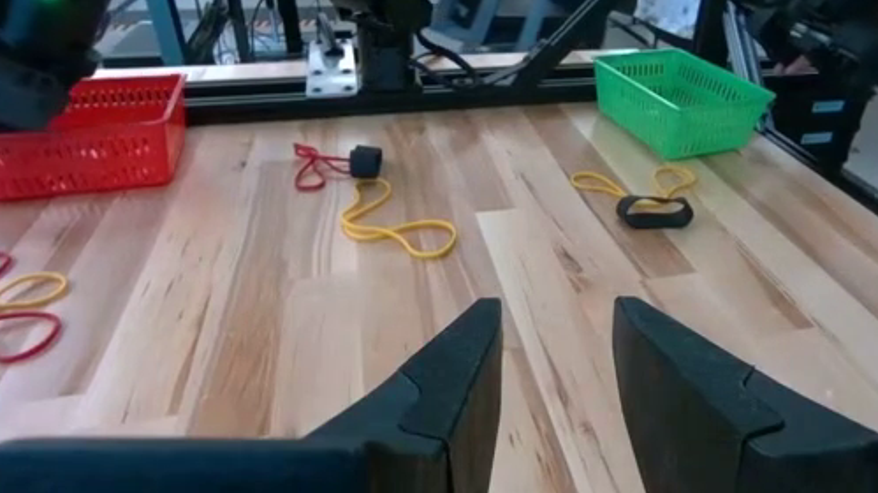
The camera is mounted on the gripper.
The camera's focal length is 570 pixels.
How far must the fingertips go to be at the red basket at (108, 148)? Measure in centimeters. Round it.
~44 cm.
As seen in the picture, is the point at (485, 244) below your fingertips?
No.
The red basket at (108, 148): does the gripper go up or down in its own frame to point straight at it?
Down.
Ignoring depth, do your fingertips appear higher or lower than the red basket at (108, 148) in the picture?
Lower.
